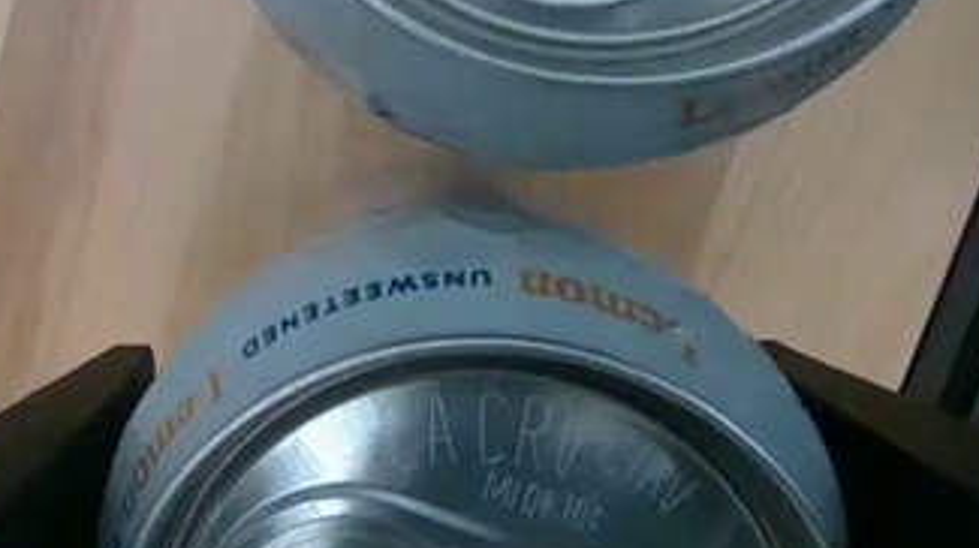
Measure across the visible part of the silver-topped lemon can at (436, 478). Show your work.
Physical span ~ 5.9 cm
Opposite edges: (109, 478), (835, 478)
Span in the image = 835 - 109 = 726 px
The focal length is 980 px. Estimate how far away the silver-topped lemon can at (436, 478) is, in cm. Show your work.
Distance = focal length * physical span / span in the image = 980 * 5.9 / 726 = 8.0 cm
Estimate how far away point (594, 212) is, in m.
0.185
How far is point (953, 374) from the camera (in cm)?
18.6
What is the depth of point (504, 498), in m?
0.073
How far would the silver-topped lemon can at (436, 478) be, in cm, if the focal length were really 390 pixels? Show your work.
Distance = focal length * physical span / span in the image = 390 * 5.9 / 726 = 3.2 cm
